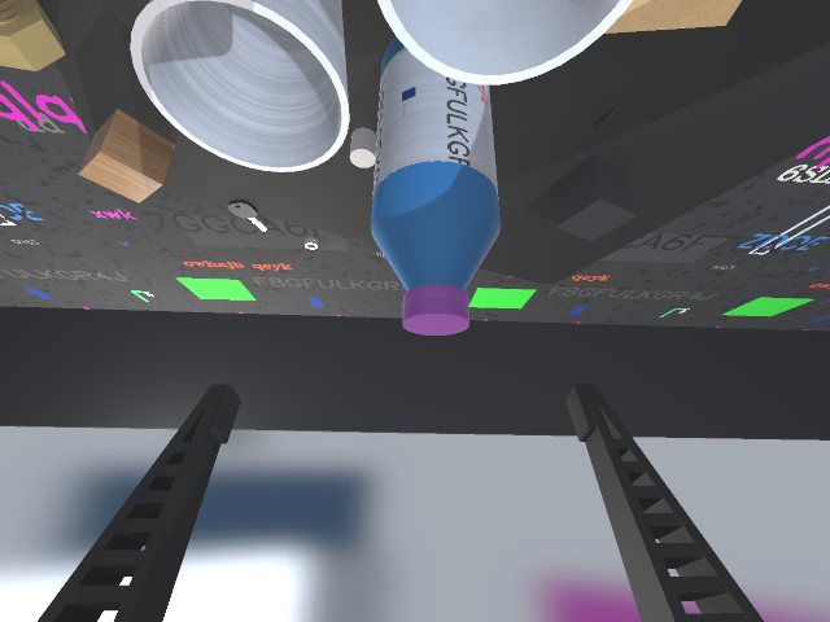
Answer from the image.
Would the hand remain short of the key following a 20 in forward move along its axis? Nope.
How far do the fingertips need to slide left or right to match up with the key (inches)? Relative to the jaws, the side-to-side position of the key is 6 in left.
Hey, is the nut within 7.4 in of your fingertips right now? Nope.
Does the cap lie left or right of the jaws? In this image, the cap sits on the gripper's left.
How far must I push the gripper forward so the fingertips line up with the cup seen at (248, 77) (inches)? The forward distance from the fingertips along the gripper's axis to the cup seen at (248, 77) is 6 in.
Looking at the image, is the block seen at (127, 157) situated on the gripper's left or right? In this image, the block seen at (127, 157) sits on the gripper's left.
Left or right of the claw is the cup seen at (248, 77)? From the hand's current position, the cup seen at (248, 77) is to the left.
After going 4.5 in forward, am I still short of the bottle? Nope.
